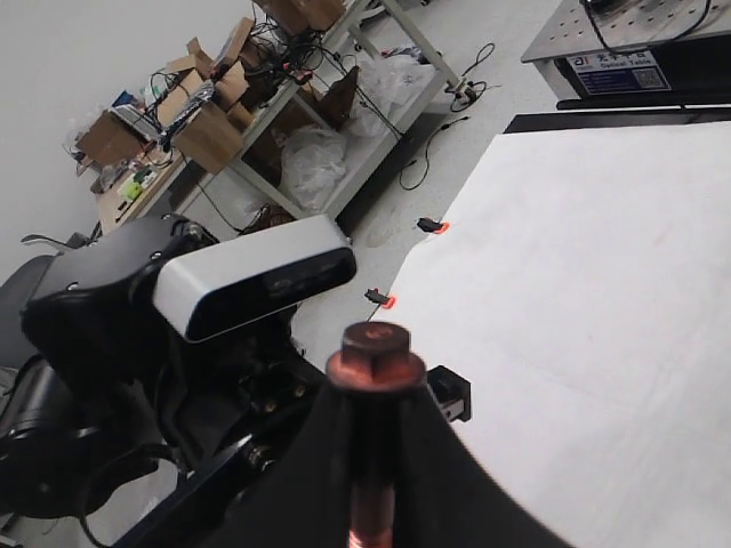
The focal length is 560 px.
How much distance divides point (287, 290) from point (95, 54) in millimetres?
3347

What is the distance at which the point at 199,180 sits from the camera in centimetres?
212.2

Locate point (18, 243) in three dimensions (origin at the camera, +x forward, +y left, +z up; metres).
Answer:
(3.122, 1.957, 0.029)

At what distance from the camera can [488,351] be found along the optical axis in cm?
53.6

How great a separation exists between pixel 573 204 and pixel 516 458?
25.8 centimetres

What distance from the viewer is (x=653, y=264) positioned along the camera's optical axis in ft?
1.535

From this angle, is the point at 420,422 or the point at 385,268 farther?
the point at 385,268

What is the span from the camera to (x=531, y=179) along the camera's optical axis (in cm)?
63.7

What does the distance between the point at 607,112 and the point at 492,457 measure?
15.90 inches

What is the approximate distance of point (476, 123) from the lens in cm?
188.4

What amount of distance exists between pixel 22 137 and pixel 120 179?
2.225 feet

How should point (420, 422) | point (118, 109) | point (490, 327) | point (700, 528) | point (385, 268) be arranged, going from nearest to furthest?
1. point (420, 422)
2. point (700, 528)
3. point (490, 327)
4. point (385, 268)
5. point (118, 109)

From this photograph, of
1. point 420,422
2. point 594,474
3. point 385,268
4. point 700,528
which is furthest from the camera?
point 385,268

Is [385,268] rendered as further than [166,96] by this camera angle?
No

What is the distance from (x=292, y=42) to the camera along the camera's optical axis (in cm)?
191.8

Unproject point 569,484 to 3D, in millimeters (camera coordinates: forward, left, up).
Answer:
(412, -143, -172)

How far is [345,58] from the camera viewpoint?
253.9 cm

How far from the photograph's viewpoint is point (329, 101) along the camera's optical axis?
2.243m

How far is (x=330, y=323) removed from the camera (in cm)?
184.3

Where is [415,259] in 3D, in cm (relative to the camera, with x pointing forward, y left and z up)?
(70.2, -5.3, -1.3)

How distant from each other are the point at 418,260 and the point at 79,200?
120.17 inches

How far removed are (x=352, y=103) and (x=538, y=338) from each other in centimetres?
187.3
